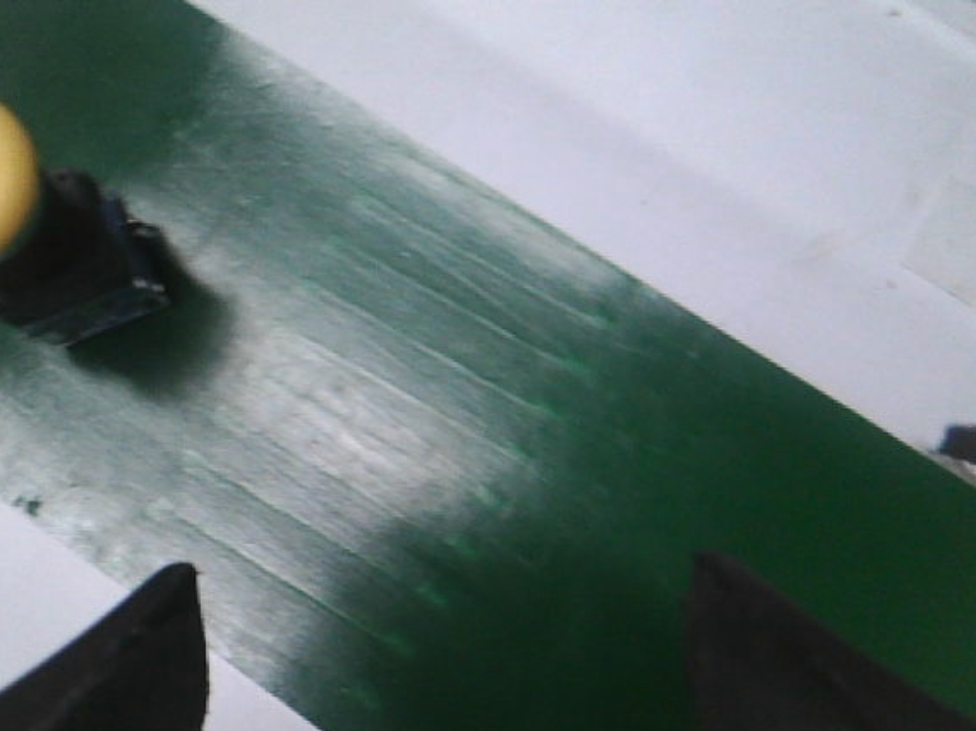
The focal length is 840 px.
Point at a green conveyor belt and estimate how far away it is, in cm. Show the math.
Location: (441, 453)
Endpoints: (253, 678), (536, 220)
Apparent size = √((536 - 253)² + (678 - 220)²) = 538 px
Physical size ≈ 14.3 cm
Distance = focal length × physical size / apparent size = 840 × 14.3 / 538 = 22.3 cm
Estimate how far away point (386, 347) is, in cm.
23.0
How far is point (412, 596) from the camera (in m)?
0.219
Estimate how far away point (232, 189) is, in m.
0.239
